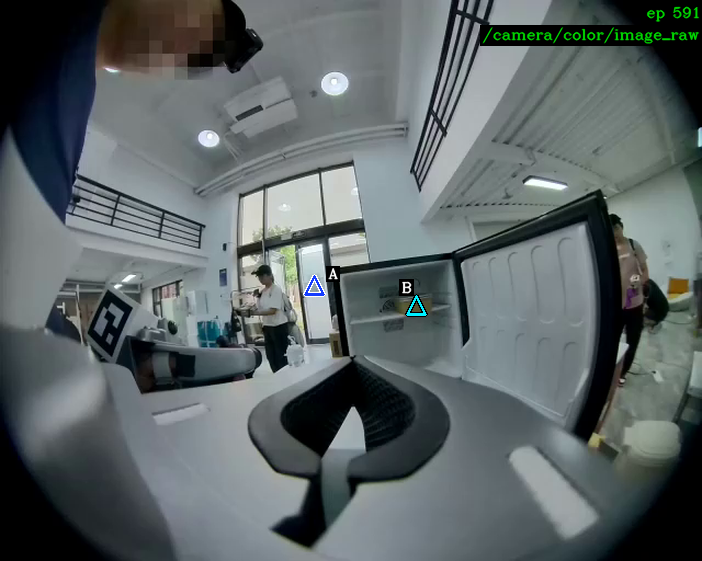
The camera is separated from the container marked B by 0.51 m.
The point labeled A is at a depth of 3.54 m.
